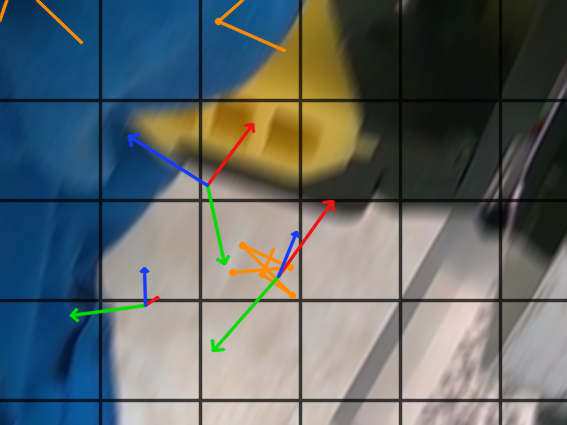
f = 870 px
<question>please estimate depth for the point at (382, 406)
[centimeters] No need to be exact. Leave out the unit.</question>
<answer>73</answer>
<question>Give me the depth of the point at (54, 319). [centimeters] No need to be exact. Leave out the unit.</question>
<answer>30</answer>
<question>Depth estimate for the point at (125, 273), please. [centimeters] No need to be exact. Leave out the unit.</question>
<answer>39</answer>
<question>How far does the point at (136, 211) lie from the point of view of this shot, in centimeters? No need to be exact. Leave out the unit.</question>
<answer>31</answer>
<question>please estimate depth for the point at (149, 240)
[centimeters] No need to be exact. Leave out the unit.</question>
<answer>39</answer>
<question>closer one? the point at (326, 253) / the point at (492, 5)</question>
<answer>point at (492, 5)</answer>
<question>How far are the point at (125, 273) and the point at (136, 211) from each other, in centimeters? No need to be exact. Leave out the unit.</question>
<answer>9</answer>
